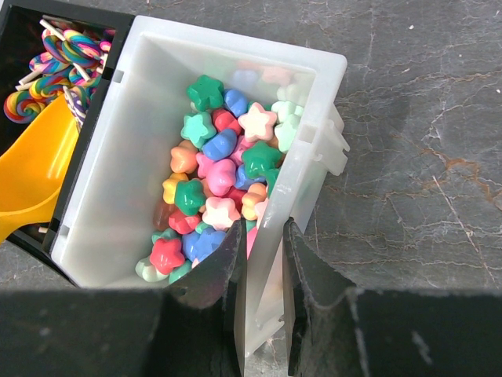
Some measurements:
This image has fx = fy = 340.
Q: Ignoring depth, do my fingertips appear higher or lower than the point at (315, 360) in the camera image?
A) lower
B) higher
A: B)
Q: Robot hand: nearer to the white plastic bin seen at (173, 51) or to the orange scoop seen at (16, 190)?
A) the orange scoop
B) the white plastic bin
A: B)
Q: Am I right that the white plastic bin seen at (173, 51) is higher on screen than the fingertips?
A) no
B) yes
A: B)
